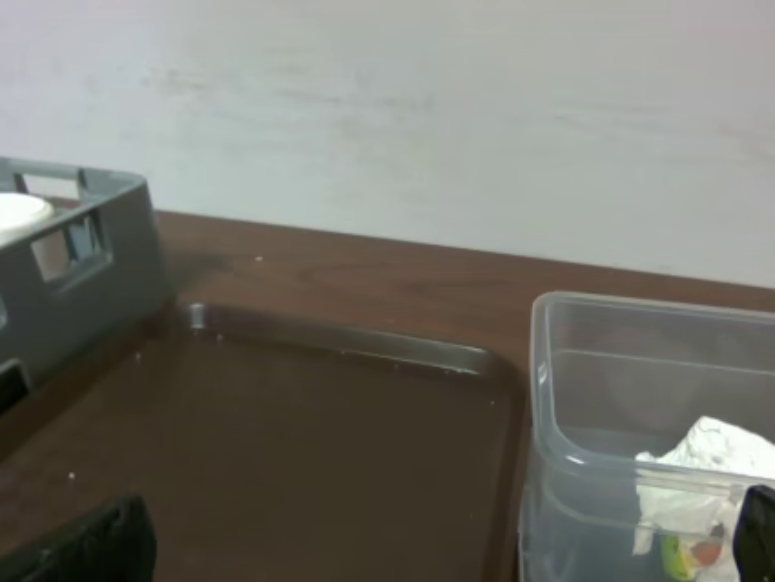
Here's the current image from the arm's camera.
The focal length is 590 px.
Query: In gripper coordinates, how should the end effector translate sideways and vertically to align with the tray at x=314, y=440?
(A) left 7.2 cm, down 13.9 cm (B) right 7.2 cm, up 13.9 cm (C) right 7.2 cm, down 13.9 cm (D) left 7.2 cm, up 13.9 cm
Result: A
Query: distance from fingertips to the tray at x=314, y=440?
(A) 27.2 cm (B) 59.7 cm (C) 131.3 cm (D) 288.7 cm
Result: A
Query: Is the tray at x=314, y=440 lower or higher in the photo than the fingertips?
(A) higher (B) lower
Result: A
